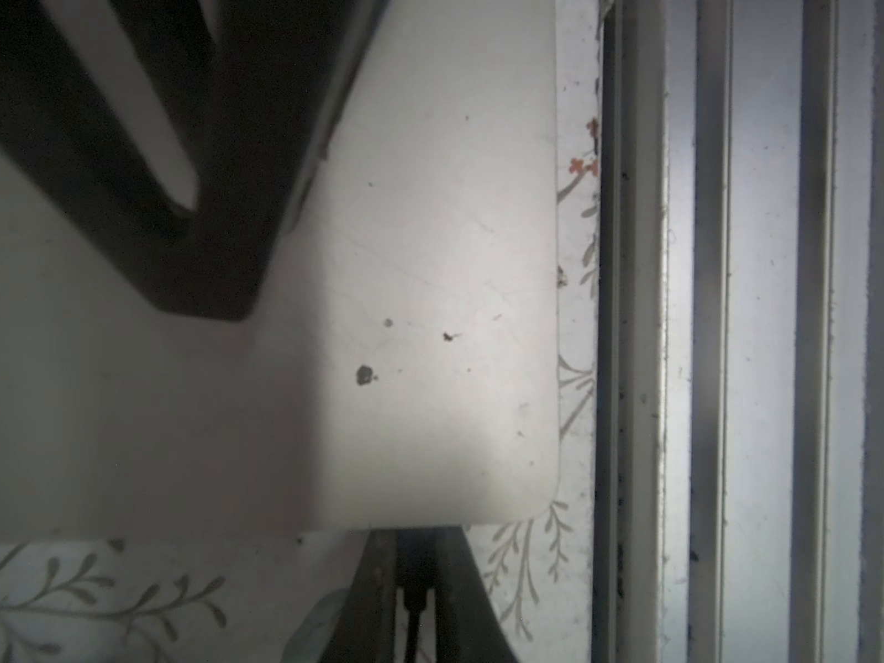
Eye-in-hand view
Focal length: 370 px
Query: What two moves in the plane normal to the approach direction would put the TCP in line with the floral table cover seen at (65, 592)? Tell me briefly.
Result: 9.5cm left and 1.4cm down.
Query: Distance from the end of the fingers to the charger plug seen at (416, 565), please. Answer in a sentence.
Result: It's 2.2cm.
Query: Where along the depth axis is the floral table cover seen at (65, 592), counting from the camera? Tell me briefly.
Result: Depth: 9.7cm.
